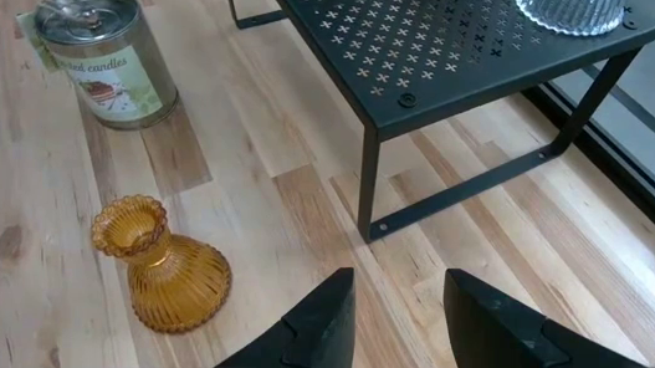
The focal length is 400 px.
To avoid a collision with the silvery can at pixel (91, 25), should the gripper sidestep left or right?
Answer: right
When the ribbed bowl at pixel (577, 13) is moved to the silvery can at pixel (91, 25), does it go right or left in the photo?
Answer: left
